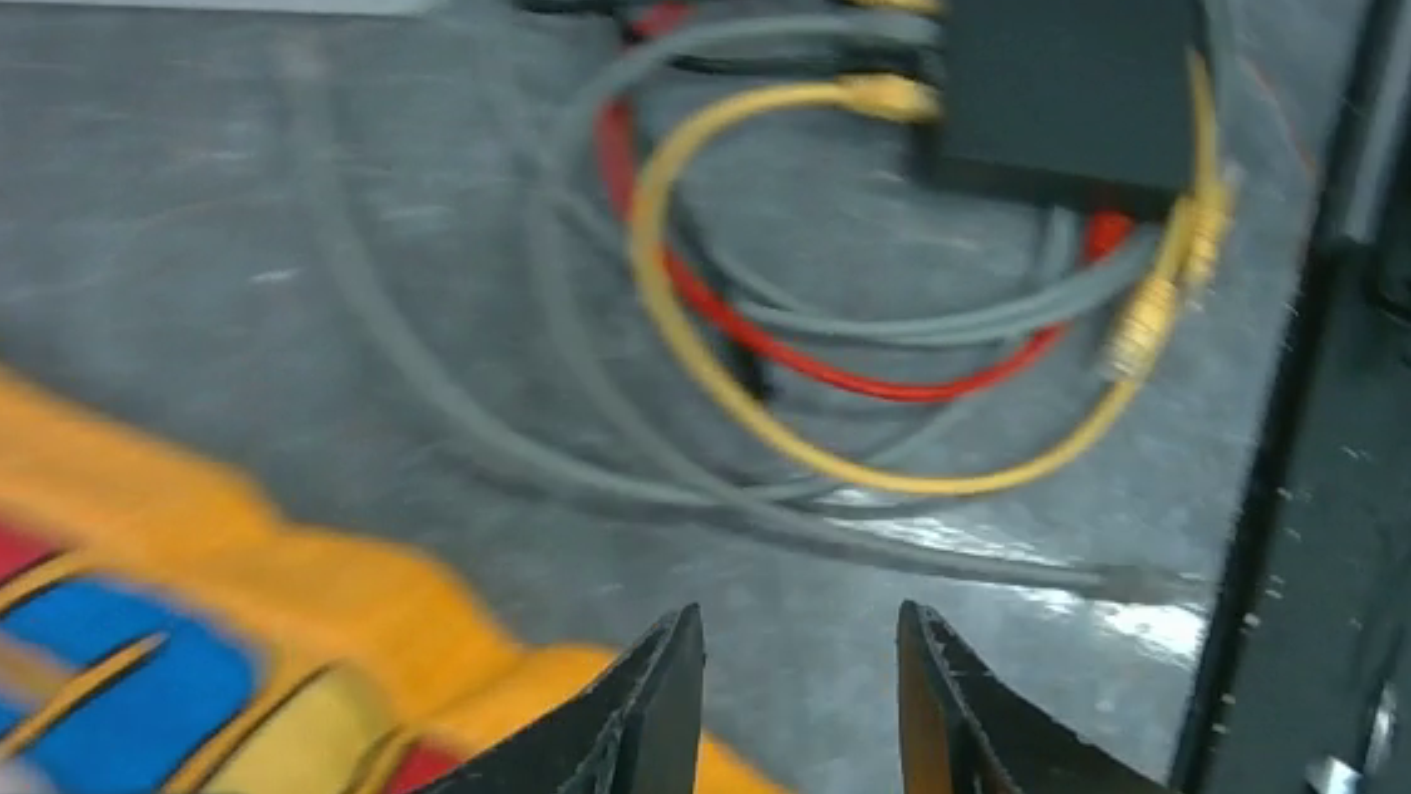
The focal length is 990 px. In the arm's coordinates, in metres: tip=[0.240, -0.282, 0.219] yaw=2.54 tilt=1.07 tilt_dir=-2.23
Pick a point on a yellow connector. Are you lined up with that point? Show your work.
Yellow connector: pixel (890, 99)
Spot straight below the gripper: (747, 665)
Offset right in the picture ≈ 0.051 m
Offset up in the picture ≈ 0.205 m
Picture right, in the arm's axes = (cos(yaw), sin(yaw)) = (cos(2.54), sin(2.54)) = (-0.824, 0.566)
Picture up, in the arm's axes = (-sin(yaw), cos(yaw)) = (-0.566, -0.824)
Move = offset right × picture right + offset up × picture up = 0.051 × (-0.824, 0.566) + 0.205 × (-0.566, -0.824) = (-0.158, -0.140) m
Goal = tip + move = (0.240, -0.282) + (-0.158, -0.140) = (0.082, -0.422) m
Distance to move = √((-0.158)² + (-0.140)²) = 0.211 m
Lined up (within 0.02 m)? 0.211 ≥ 0.02, so no
